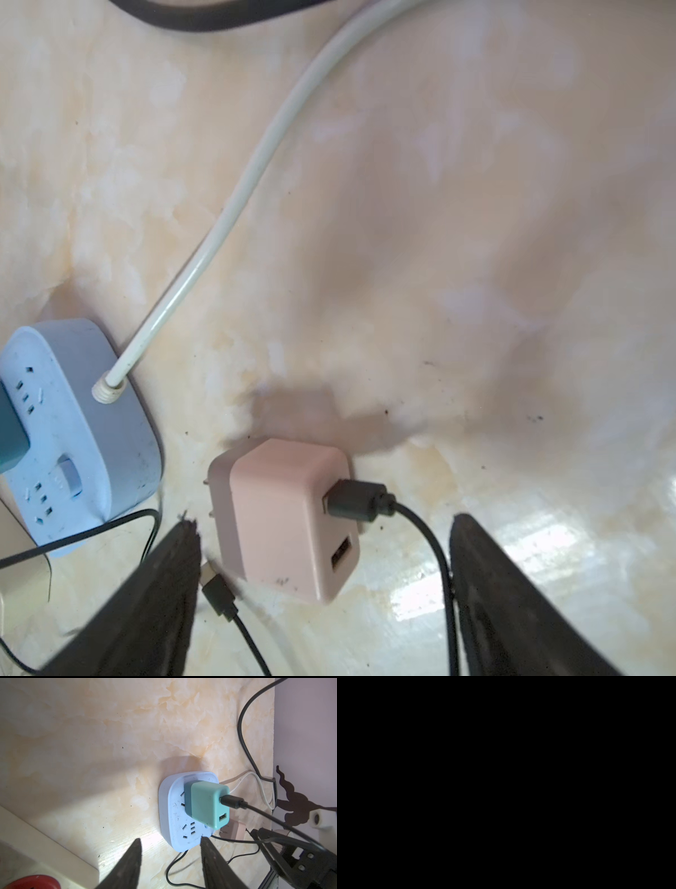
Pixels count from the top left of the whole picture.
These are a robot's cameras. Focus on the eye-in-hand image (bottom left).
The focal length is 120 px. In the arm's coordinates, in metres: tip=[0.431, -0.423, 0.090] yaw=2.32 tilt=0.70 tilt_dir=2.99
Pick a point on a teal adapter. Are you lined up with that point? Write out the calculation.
Teal adapter: at (206, 804)
Where the gripper would land if lowered vertically: (140, 818)
Offset right in the image ≈ 0.047 m
Offset up in the image ≈ 0.025 m
Image right, in the arm's axes = (cos(yaw), sin(yaw)) = (cos(2.32), sin(2.32)) = (-0.681, 0.732)
Image up, in the arm's axes = (-sin(yaw), cos(yaw)) = (-0.732, -0.681)
Move = offset right * image right + offset up * image up = 0.047 * (-0.681, 0.732) + 0.025 * (-0.732, -0.681) = (-0.050, 0.017) m
New position = tip + move = (0.431, -0.423) + (-0.050, 0.017) = (0.381, -0.406) m
Distance to move = sqrt((-0.050)^2 + 0.017^2) = 0.053 m
Lined up (within 0.02 m)? 0.053 >= 0.02, so no
